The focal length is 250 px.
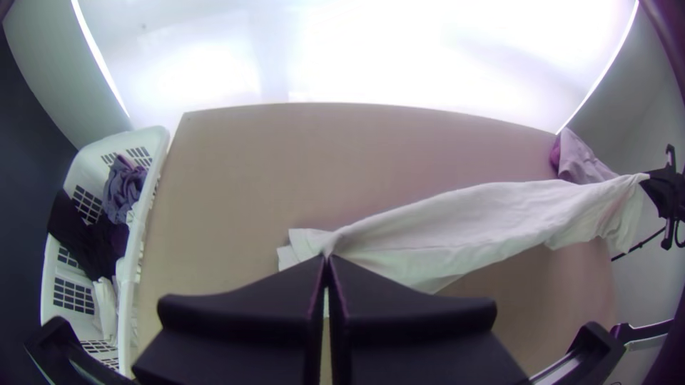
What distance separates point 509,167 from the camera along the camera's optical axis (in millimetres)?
446

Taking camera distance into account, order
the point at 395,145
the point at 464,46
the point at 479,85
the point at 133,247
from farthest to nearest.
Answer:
the point at 479,85 > the point at 464,46 > the point at 395,145 > the point at 133,247

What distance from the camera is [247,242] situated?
34.9 cm

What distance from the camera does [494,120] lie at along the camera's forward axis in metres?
0.52

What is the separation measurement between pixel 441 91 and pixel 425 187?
1.630ft

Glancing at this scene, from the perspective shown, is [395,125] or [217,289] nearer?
[217,289]

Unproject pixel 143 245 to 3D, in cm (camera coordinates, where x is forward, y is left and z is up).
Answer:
(33.1, 31.1, -8.3)

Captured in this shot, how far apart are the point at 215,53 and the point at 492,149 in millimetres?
768

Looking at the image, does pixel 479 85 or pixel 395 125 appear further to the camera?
pixel 479 85

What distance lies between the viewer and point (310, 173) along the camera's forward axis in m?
0.41

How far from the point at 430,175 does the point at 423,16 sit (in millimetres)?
453

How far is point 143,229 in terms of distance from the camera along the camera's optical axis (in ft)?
1.09

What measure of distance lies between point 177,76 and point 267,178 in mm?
546

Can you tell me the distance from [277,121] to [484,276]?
1.558 ft

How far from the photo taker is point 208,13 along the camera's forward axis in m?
0.45

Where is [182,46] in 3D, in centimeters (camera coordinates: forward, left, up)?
(51.5, 40.6, 42.9)

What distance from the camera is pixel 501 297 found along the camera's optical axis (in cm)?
31.5

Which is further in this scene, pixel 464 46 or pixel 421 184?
pixel 464 46

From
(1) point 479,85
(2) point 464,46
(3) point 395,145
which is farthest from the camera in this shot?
(1) point 479,85

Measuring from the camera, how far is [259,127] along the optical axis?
0.45 meters

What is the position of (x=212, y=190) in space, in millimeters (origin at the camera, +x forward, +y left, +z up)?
(386, 191, 12)

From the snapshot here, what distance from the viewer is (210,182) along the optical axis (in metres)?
0.39

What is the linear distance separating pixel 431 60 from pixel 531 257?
597 millimetres
